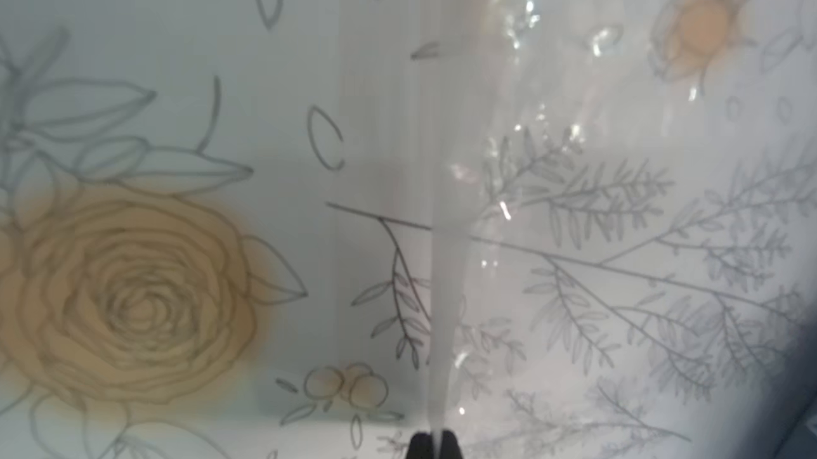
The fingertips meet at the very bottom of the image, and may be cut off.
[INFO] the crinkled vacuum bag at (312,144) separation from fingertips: 67 mm
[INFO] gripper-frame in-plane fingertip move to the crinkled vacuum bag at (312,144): 20 mm left, 64 mm up
